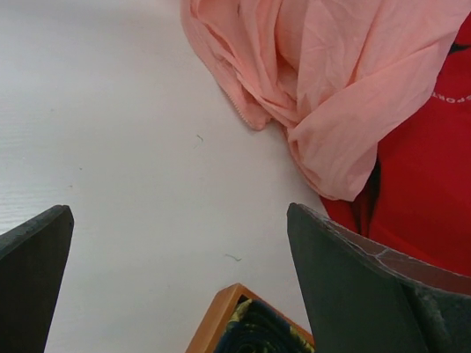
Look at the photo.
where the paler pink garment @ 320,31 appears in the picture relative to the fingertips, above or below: Above
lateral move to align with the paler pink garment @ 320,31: Right by 131mm
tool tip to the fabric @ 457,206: 269mm
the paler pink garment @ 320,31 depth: 357mm
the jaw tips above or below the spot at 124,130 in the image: Below
